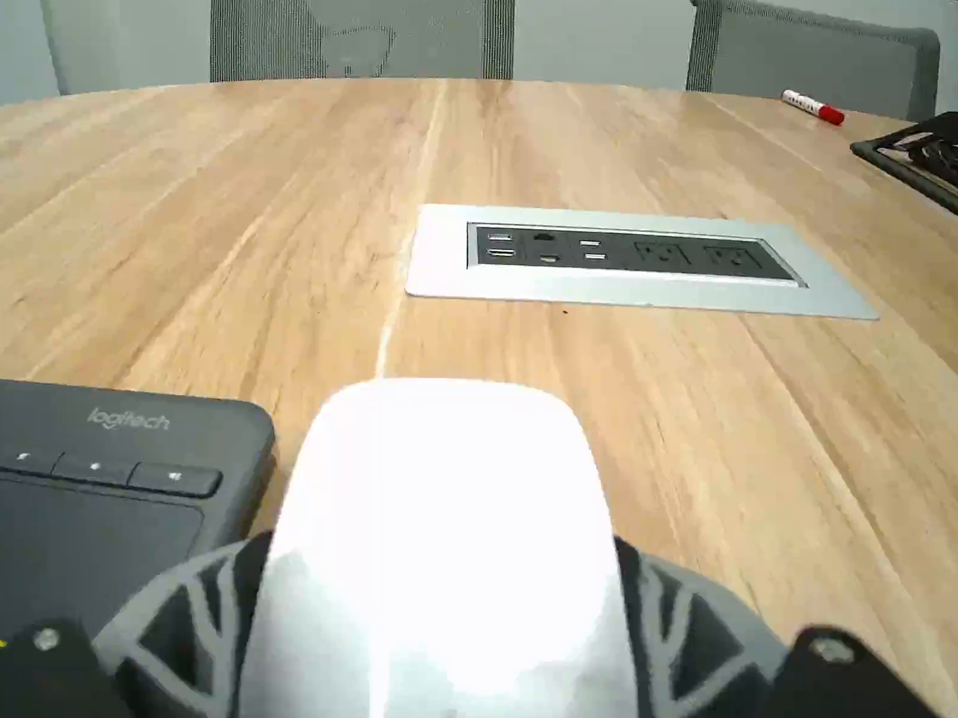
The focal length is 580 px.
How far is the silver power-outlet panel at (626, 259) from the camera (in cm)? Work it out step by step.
Actual size ≈ 25.0 cm
Edge pixels: (413, 248), (837, 271)
Apparent size = √((837 − 413)² + (271 − 248)²) = 425 px
Distance from the camera = focal length × actual size ÷ apparent size = 580 × 25.0 ÷ 425 = 34.1 cm
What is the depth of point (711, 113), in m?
0.662
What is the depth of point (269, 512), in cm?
17.7
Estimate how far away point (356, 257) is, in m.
0.320
